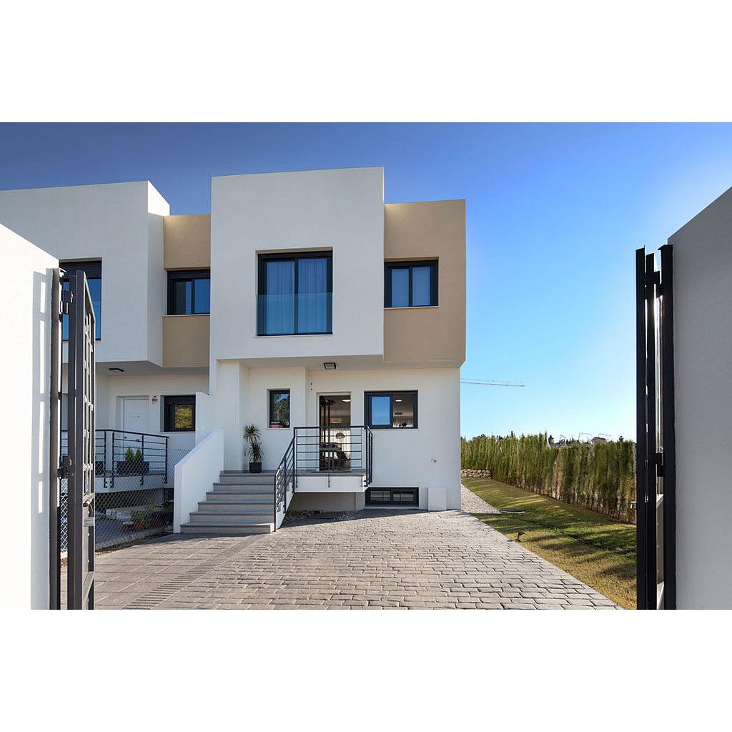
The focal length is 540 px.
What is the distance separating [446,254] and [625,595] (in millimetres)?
9099

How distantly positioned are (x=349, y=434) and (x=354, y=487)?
197 cm

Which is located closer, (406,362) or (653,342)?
(653,342)

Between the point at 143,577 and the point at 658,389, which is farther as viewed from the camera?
the point at 143,577

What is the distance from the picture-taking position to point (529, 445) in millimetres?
19594

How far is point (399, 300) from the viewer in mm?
13586

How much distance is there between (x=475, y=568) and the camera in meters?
7.29

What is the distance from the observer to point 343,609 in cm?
552

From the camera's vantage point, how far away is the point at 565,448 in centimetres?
1602

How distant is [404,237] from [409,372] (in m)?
3.47

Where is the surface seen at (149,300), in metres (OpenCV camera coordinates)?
(-5.41, -1.63, 13.48)

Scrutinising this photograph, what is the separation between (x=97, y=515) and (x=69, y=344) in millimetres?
10065

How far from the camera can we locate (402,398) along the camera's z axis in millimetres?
14359

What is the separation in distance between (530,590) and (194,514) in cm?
727

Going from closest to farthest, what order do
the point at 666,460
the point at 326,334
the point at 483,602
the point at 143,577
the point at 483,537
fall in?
the point at 666,460
the point at 483,602
the point at 143,577
the point at 483,537
the point at 326,334

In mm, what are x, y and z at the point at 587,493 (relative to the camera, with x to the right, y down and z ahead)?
(5875, 3388, 14359)

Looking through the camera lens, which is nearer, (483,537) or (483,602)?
(483,602)

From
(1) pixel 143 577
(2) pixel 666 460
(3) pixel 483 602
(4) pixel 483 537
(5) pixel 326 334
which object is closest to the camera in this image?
(2) pixel 666 460

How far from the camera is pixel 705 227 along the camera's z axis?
3.24 meters

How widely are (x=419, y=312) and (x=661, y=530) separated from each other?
9668mm

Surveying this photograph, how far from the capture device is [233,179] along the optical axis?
1336 cm

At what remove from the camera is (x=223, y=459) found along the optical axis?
13102 millimetres

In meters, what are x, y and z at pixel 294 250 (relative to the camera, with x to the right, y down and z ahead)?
(-1.76, -2.82, 13.23)
